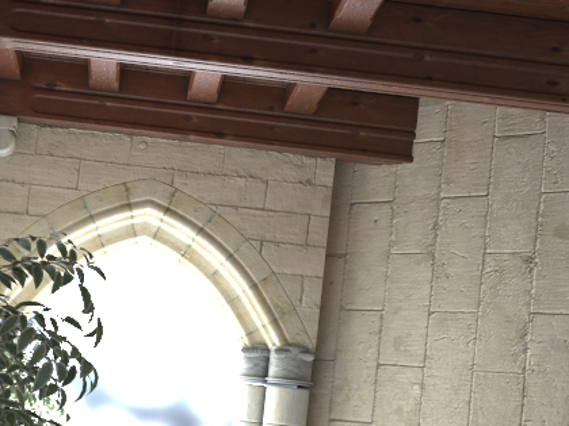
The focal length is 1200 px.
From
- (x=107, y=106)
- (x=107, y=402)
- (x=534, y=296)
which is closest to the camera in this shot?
(x=534, y=296)

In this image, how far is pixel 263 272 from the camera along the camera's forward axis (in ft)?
24.0

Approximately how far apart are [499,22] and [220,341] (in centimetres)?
386

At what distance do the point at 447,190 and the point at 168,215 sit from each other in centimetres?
165

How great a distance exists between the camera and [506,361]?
676cm

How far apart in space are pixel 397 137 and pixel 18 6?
2630 mm

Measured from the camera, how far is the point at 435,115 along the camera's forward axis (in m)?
7.39

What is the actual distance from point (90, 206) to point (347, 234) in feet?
5.27

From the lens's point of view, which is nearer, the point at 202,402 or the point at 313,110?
the point at 313,110

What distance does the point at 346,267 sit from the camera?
753 cm

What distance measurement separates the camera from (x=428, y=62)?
5960mm

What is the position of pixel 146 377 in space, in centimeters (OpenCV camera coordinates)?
(-103, 124, 893)

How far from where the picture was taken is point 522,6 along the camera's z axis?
19.4 feet

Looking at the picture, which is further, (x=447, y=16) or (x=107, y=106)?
(x=107, y=106)

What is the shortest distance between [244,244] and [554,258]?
179 centimetres

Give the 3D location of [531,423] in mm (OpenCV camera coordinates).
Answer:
(1326, 1143, 6591)

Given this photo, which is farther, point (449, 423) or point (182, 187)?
point (182, 187)

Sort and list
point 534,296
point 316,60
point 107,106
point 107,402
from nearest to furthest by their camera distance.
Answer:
point 316,60
point 534,296
point 107,106
point 107,402

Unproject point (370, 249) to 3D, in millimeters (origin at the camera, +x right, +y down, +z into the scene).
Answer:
(518, 228, 7456)

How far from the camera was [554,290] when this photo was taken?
6.69m

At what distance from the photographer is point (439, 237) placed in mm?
7189

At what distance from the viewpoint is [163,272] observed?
910cm

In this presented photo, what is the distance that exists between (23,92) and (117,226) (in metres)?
0.98
